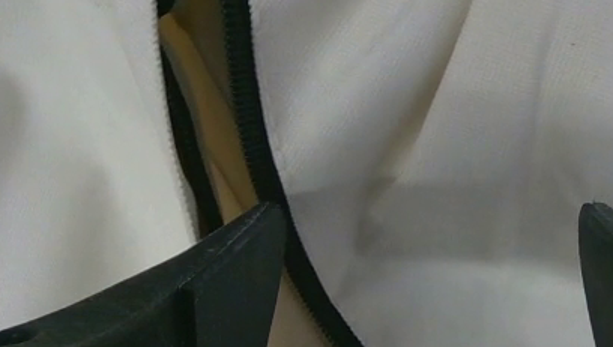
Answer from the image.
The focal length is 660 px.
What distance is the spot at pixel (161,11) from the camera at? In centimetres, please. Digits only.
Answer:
16.6
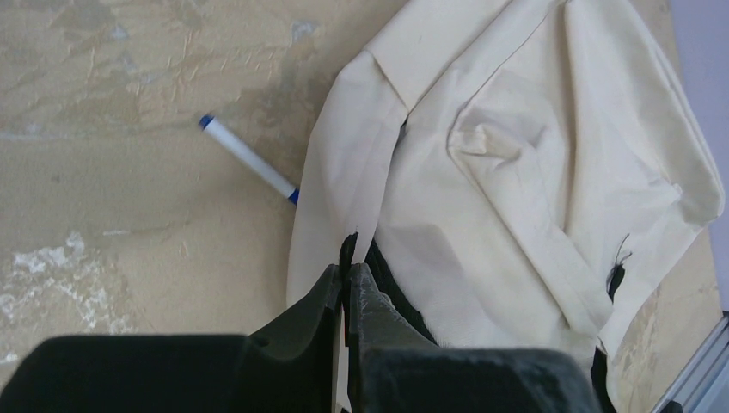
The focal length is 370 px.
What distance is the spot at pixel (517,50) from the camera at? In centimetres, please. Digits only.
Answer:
27.9
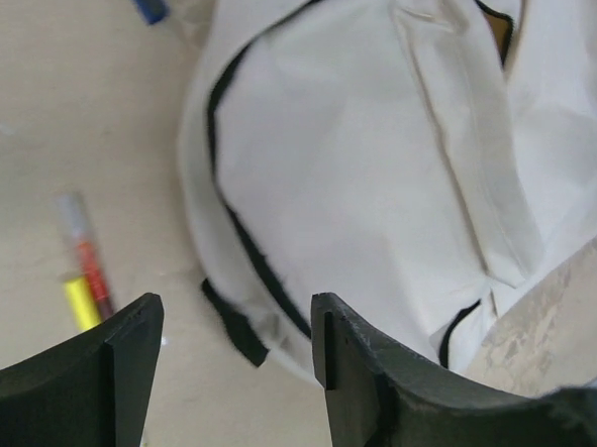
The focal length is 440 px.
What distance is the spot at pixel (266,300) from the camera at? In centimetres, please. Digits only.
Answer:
26.1
